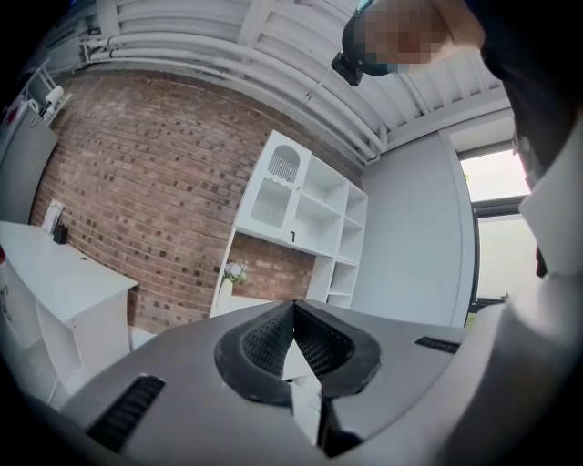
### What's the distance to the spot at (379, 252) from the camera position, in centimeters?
Around 121.7 cm.

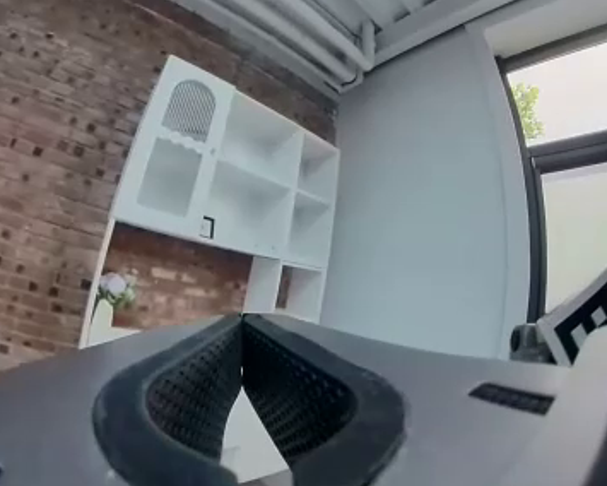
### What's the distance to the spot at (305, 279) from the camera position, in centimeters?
Around 137.6 cm.

